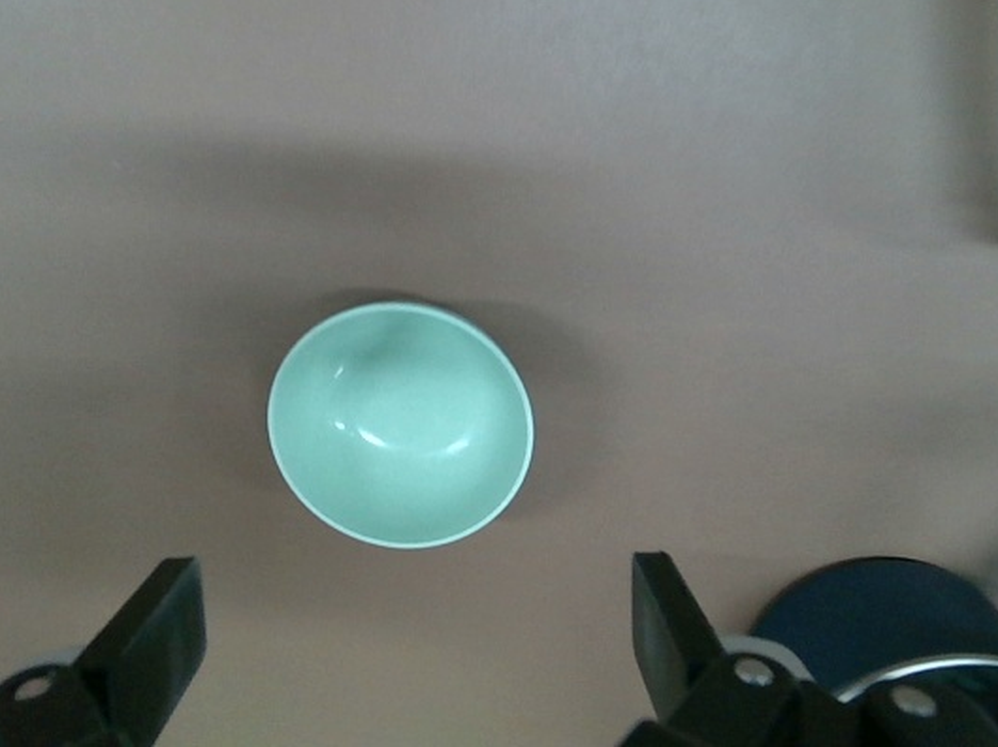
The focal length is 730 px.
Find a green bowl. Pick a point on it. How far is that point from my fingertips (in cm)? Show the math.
Where the fingertips would meet: at (419, 563), depth ~ 16.4 cm
Green bowl: at (398, 416), depth ~ 41.5 cm
Forward = object depth - fingertip depth = 41.5 - 16.4 = 25.1 cm
Right of the fingertips ~ -2.9 cm
Down from the fingertips ~ 0.8 cm
Straight-line distance = sqrt(forward**2 + right**2 + down**2) = sqrt(25.1**2 + (-2.9)**2 + 0.8**2) = 25.3 cm
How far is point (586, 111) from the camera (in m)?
0.36
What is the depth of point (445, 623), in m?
0.46
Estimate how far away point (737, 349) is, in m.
0.39
